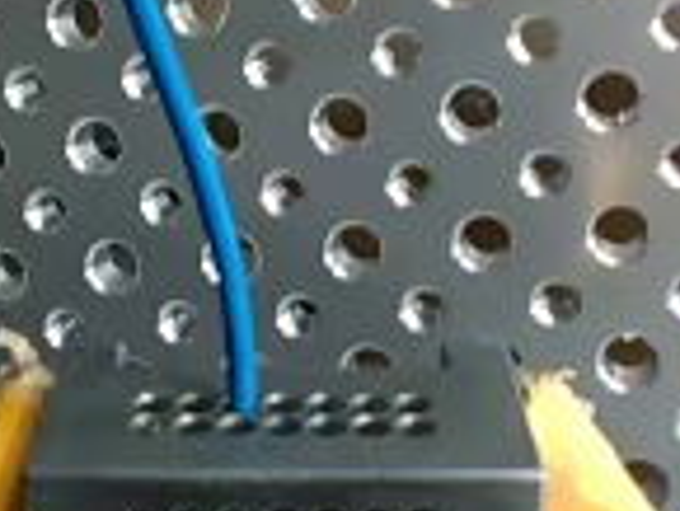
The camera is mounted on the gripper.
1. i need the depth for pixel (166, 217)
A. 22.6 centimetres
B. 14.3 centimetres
A. 22.6 centimetres
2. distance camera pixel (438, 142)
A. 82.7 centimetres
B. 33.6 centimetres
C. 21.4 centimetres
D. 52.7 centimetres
C. 21.4 centimetres
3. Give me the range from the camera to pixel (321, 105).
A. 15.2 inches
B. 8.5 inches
B. 8.5 inches
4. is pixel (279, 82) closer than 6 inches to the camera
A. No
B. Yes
A. No
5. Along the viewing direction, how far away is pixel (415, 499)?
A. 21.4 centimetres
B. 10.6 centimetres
B. 10.6 centimetres
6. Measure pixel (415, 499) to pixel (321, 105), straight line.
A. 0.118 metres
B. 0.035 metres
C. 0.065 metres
A. 0.118 metres
